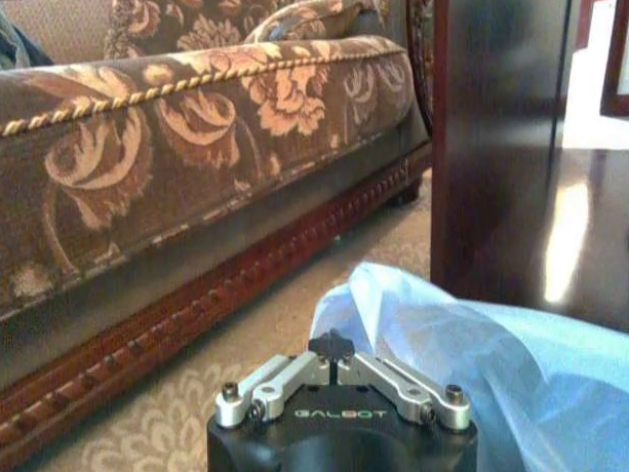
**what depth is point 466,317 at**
~21.0 centimeters

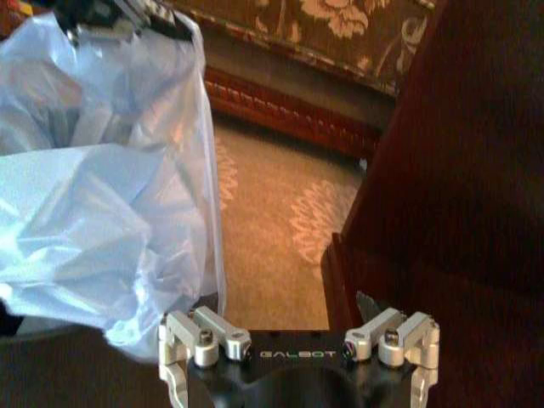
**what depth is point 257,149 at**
~91.0 centimeters

